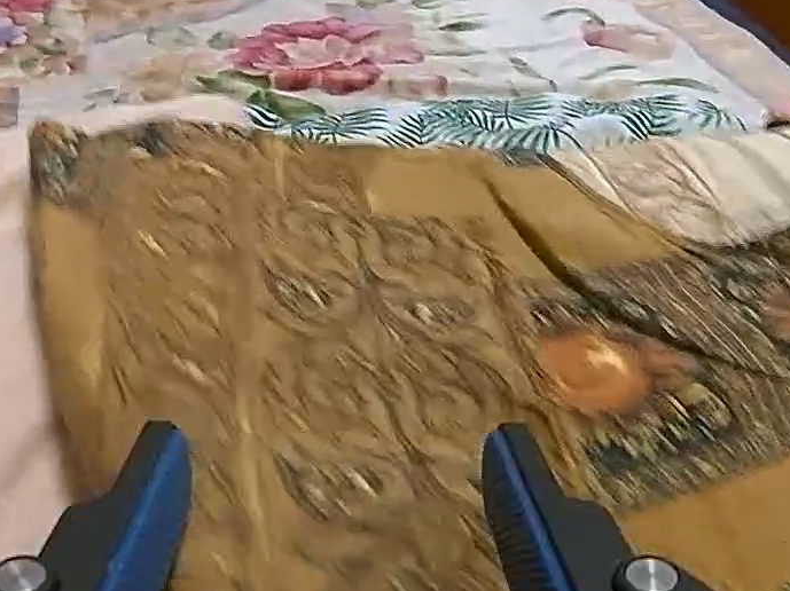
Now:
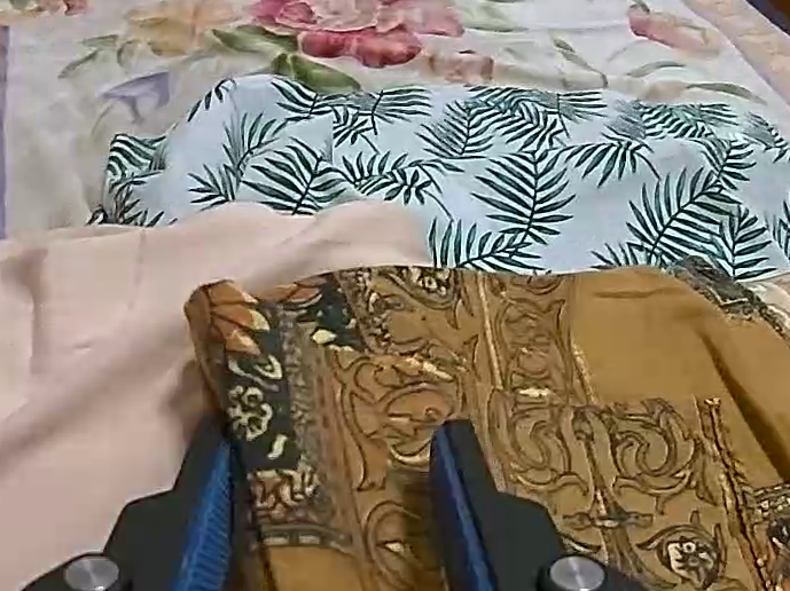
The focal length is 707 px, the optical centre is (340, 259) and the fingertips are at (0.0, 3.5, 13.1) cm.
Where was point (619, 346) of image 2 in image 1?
[405, 187]
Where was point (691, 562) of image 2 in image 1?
[441, 317]
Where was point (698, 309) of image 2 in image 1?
[482, 163]
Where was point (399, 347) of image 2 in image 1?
[192, 166]
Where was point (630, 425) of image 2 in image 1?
[399, 230]
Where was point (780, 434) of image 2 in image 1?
[549, 242]
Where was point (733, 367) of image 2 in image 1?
[509, 198]
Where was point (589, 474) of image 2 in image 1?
[353, 254]
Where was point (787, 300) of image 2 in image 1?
[582, 158]
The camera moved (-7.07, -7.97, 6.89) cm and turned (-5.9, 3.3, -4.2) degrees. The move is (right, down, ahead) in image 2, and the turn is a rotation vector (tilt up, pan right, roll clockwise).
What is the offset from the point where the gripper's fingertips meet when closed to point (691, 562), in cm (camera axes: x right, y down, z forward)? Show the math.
In image 1: (441, 317)
Lens distortion: too large to triangulate
Depth ≈ 15.0 cm
Right of the camera ≈ 8.9 cm
Down from the camera ≈ 7.6 cm
From the fingertips = (right, down, depth) − fingertips = (8.9, 7.6, 15.0) − (0.0, 3.5, 13.1) = (8.9, 4.1, 1.9) cm
If I closed now, would that point be between the fingertips? no
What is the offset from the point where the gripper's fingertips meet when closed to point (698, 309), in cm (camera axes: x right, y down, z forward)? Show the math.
In image 1: (482, 163)
Lens distortion: too large to triangulate
Depth ≈ 20.9 cm
Right of the camera ≈ 11.7 cm
Down from the camera ≈ 1.6 cm
From the fingertips = (right, down, depth) − fingertips = (11.7, 1.6, 20.9) − (0.0, 3.5, 13.1) = (11.7, -1.9, 7.8) cm
If I closed now, would that point be between the fingertips? no
